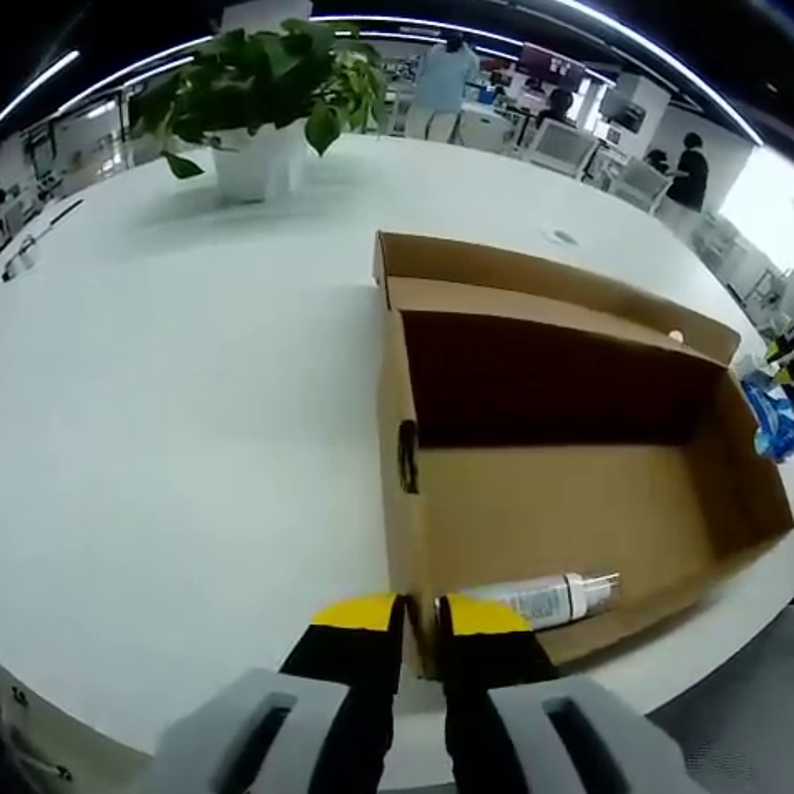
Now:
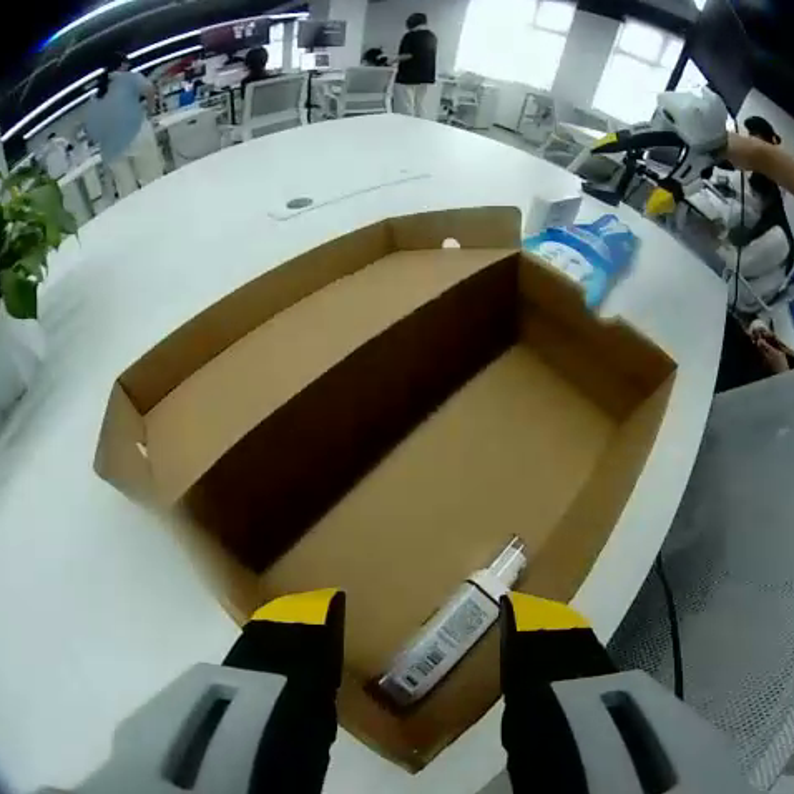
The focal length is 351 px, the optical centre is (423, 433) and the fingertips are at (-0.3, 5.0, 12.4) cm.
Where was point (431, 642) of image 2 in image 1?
[501, 600]
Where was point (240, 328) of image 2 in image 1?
[487, 278]
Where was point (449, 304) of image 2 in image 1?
[661, 362]
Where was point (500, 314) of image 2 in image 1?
[687, 407]
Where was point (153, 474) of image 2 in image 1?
[386, 293]
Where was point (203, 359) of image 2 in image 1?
[445, 278]
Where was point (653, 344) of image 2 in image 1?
[786, 502]
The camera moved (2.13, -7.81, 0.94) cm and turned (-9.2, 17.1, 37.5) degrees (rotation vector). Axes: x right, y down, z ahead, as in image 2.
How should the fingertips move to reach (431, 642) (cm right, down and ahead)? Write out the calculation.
Same point in image 1: (501, 600)
Lens distortion: too large to triangulate
Estimated depth ≈ 16.3 cm
Right of the camera ≈ 0.4 cm
Down from the camera ≈ 11.1 cm
Offset = (right, down, depth) - fingertips = (0.4, 11.1, 16.3) - (-0.3, 5.0, 12.4) = (0.7, 6.1, 3.9) cm
Between the fingers? no
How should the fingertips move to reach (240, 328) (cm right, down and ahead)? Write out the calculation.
Same point in image 1: (487, 278)
Lens distortion: large, but it has little effect on this depth
Corrected for the turn = (487, 278) rotated by (9.2, -17.1, -37.5) degrees = (248, 229)
Parallax in y = 229 - 328 = -99 px
Pixels from centre = 229 - 433 = -204 px
Depth = (focal length × move down - pixels from centre × move ahead) / parallax = (351 × (-7.81) - (-204) × 0.94) / (-99) = (-2741.31 - (-191.76)) / (-99) = -2549.55 / (-99) = 25.8 cm
Right of the camera ≈ -15.6 cm
Down from the camera ≈ -8.9 cm
Offset = (right, down, depth) - fingertips = (-15.6, -8.9, 25.8) - (-0.3, 5.0, 12.4) = (-15.3, -13.9, 13.4) cm
Between the fingers? no
